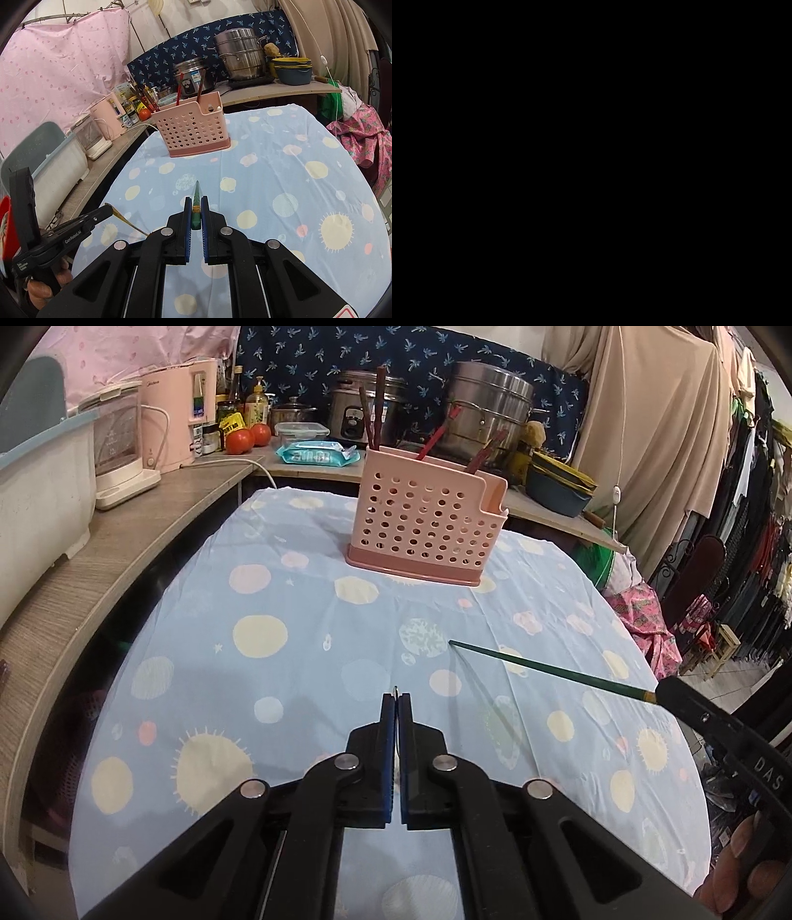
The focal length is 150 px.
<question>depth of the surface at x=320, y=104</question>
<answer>I'd estimate 24.7 inches.</answer>
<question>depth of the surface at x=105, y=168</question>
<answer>I'd estimate 19.1 inches.</answer>
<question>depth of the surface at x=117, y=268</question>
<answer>I'd estimate 1.8 inches.</answer>
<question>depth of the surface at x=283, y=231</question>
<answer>I'd estimate 7.3 inches.</answer>
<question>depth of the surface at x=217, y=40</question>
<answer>I'd estimate 25.7 inches.</answer>
